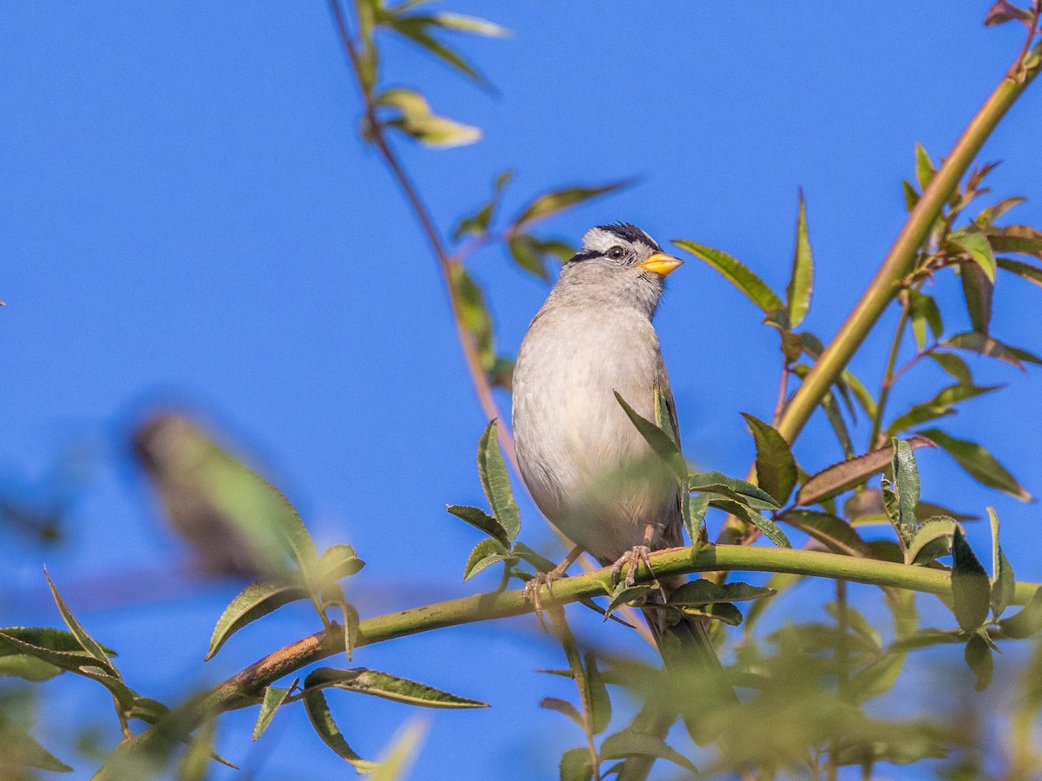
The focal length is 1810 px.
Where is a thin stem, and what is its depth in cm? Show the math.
Position in the image: (887, 376)
Opposite edges: (870, 449), (906, 302)
Size in pixels = √((906 − 870)² + (449 − 302)²) = 151 px
Real size ≈ 4.5 cm
Depth = focal length × real size / size in pixels = 1810 × 4.5 / 151 = 53.9 cm
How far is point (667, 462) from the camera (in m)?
0.375
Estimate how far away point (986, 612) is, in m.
0.359
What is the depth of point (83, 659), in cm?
38.6
